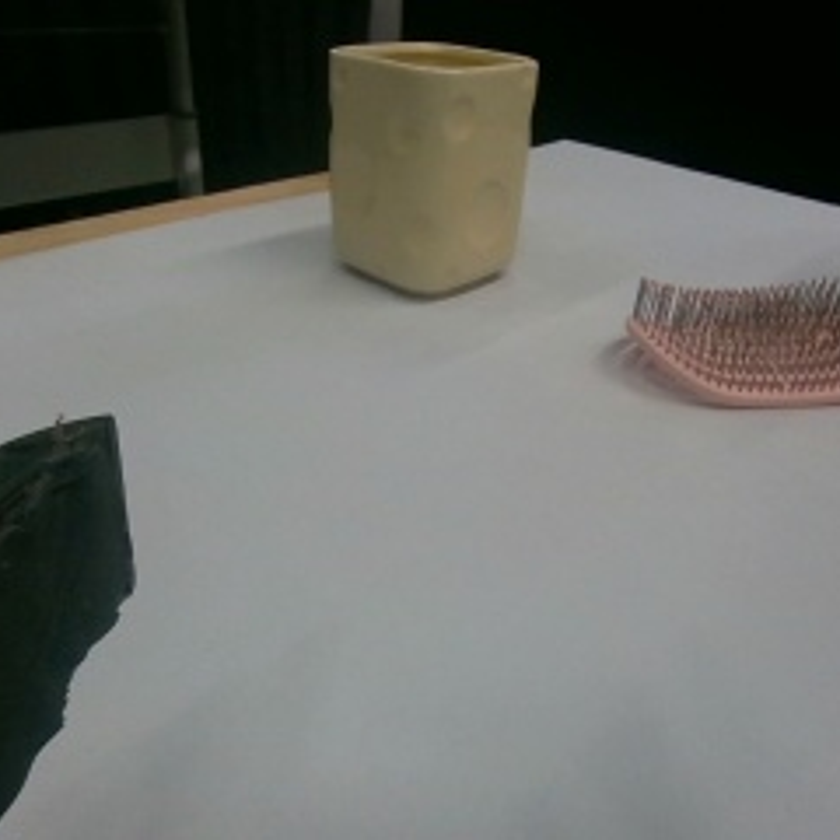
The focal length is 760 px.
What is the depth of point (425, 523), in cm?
24.3
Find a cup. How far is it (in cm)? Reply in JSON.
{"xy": [435, 166], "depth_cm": 34.9}
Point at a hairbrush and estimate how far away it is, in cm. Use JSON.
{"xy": [778, 334], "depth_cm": 33.8}
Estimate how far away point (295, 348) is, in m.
0.34
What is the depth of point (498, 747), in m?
0.18
